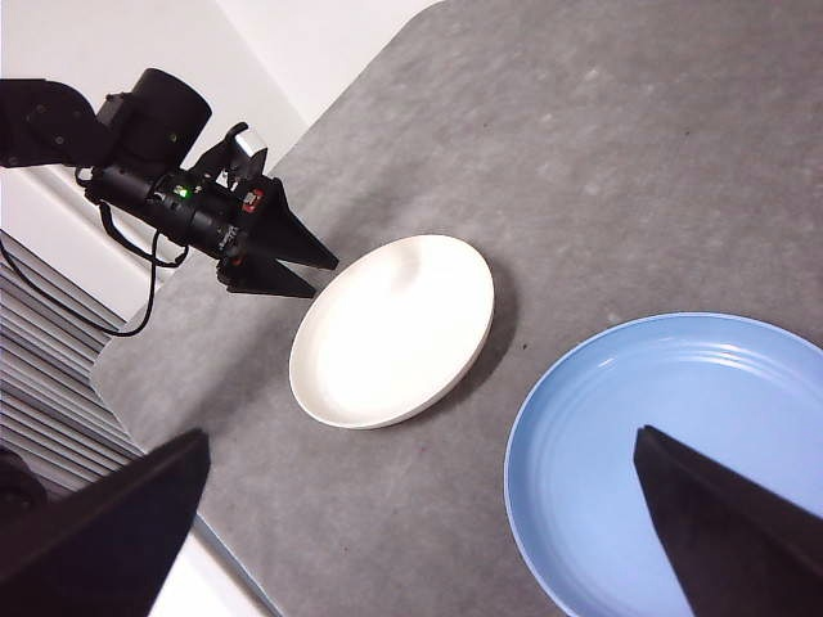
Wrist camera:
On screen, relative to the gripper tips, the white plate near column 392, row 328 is higher.
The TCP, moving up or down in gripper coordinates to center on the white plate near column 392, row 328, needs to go 132 millimeters down.
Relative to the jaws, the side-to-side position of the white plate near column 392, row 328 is 26 millimeters left.
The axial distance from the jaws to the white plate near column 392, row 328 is 368 millimeters.
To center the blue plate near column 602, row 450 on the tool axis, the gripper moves 110 millimeters right and 139 millimeters down.
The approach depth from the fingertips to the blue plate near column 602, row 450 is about 196 millimeters.
